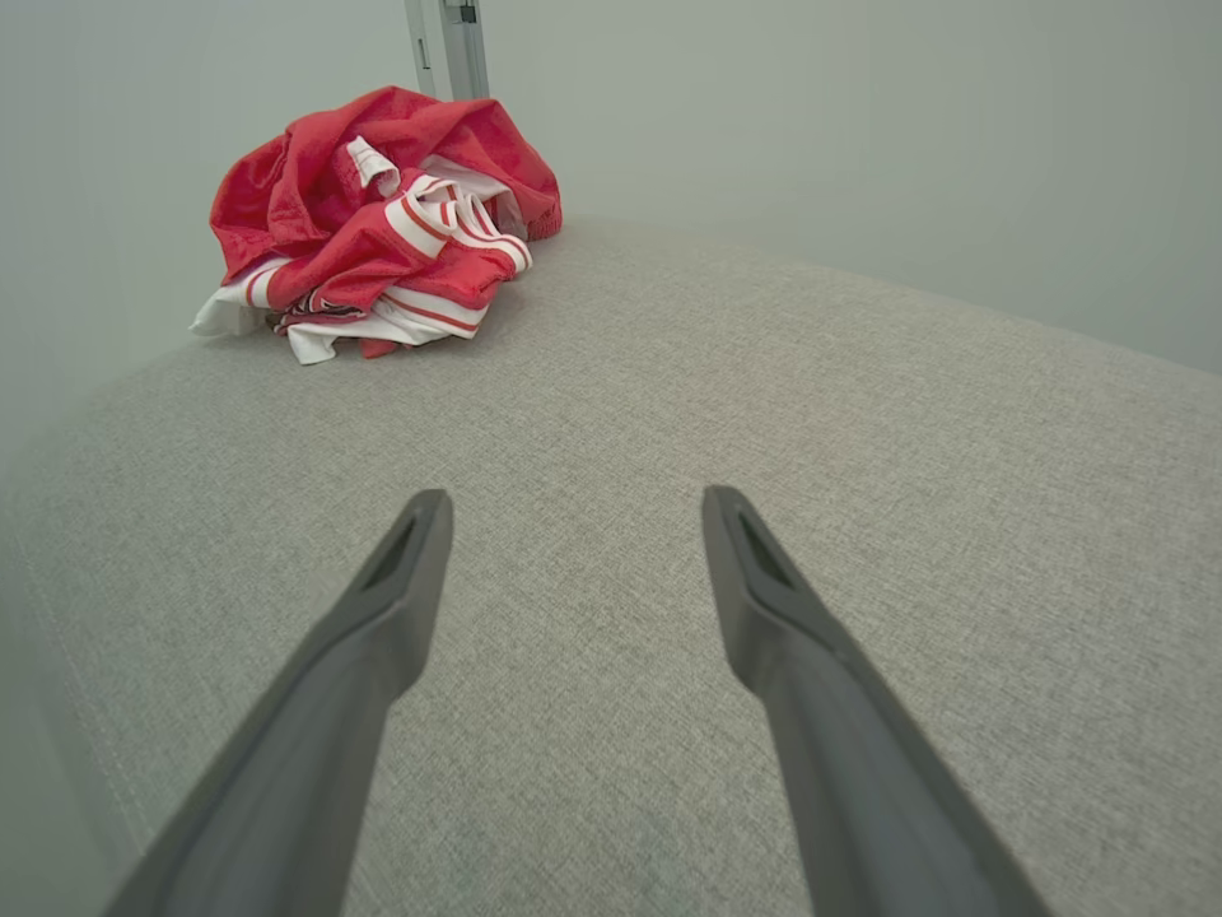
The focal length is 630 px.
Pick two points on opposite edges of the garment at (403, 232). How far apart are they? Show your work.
Real span ≈ 19.3 cm
Opposite edges: (214, 206), (528, 249)
Span in the image = sqrt((528 - 214)^2 + (249 - 206)^2) = 317 px
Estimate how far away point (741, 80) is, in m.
0.687
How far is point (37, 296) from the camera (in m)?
0.602
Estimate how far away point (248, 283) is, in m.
0.357
